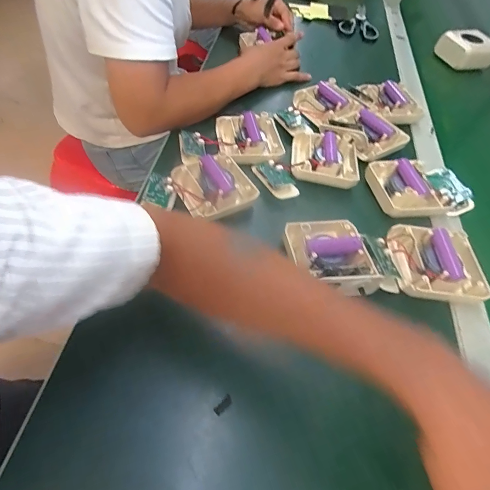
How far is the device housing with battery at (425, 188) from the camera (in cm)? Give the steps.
Edges: (371, 190), (468, 188)
True size across the line of sight ≈ 13.8 cm
Size in pixels = √((468 − 371)² + (190 − 188)²) = 97 px
Focal length ≈ 360 px
Distance from the camera = focal length × true size / size in pixels = 360 × 13.8 / 97 = 51.2 cm
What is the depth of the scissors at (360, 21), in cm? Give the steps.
Edges: (357, 7), (376, 40)
True size across the line of sight ≈ 9.8 cm
Size in pixels = √((376 − 357)² + (40 − 7)²) = 38 px
Distance from the camera = focal length × true size / size in pixels = 360 × 9.8 / 38 = 92.8 cm
